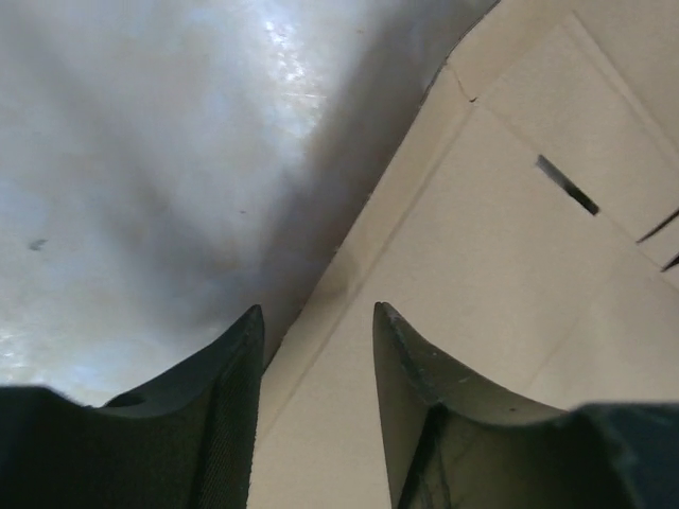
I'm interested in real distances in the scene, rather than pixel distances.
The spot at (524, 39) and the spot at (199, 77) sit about 11.2 cm from each other.
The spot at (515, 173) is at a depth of 18.1 cm.
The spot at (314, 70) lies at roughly 13.6 cm from the camera.
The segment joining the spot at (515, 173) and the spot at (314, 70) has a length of 9.1 cm.
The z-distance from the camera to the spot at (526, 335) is 22.0 cm.
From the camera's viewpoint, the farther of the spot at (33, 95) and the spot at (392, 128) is the spot at (392, 128).
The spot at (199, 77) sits 12.2 cm from the camera.
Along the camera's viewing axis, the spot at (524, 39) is 16.0 cm out.
